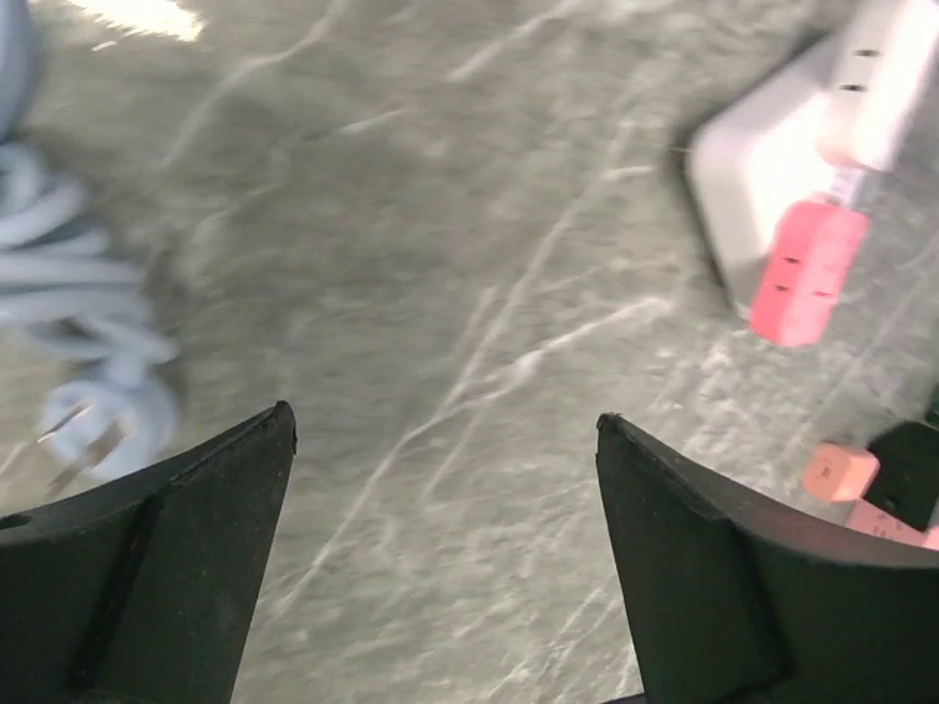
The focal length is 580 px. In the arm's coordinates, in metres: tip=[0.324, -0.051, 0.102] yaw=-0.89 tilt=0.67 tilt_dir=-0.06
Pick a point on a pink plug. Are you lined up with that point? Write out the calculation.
Pink plug: pixel (819, 233)
Going straight down, the gripper lands at: (343, 317)
Gap right in the picture ≈ 0.193 m
Gap up in the picture ≈ 0.027 m
Picture right, in the arm's axes = (cos(yaw), sin(yaw)) = (cos(-0.89), sin(-0.89)) = (0.629, -0.777)
Picture up, in the arm's axes = (-sin(yaw), cos(yaw)) = (0.777, 0.629)
Move = gap right · picture right + gap up · picture up = 0.193 · (0.629, -0.777) + 0.027 · (0.777, 0.629) = (0.142, -0.133) m
New position = tip + move = (0.324, -0.051) + (0.142, -0.133) = (0.466, -0.184) m
Length of the move = √(0.142² + (-0.133)²) = 0.195 m
Lined up (within 0.02 m)? 0.195 ≥ 0.02, so no
